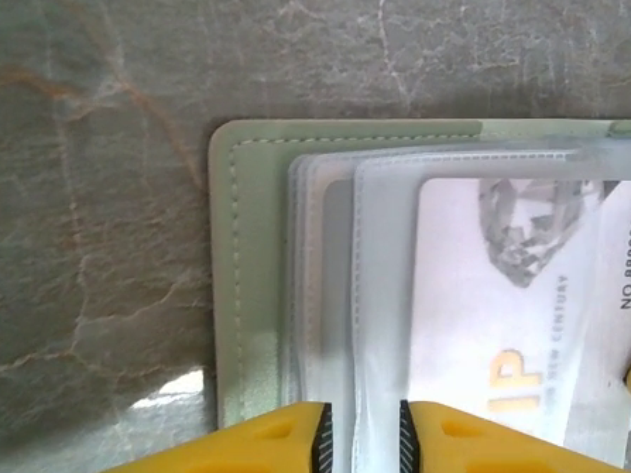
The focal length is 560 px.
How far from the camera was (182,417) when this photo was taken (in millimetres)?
106

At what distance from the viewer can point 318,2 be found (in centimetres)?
9.4

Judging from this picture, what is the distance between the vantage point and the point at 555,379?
12.6cm

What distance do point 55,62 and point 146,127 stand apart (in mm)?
15

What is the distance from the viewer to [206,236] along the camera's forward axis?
0.098 metres

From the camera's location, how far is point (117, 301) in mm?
94

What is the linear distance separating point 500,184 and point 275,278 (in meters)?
0.049

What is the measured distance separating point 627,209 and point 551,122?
0.027m

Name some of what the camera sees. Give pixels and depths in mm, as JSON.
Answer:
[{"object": "white card", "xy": [521, 291], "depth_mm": 118}]

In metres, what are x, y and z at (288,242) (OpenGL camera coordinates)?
(-0.005, -0.001, -0.103)

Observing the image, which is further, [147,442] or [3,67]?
[147,442]

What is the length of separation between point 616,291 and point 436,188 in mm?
57

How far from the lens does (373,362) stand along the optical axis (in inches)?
4.39

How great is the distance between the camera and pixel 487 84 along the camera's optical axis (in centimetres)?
11.6

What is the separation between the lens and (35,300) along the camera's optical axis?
0.290ft

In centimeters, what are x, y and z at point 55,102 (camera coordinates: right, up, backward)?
(-3.7, 1.9, -8.1)

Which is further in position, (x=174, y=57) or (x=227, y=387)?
(x=227, y=387)
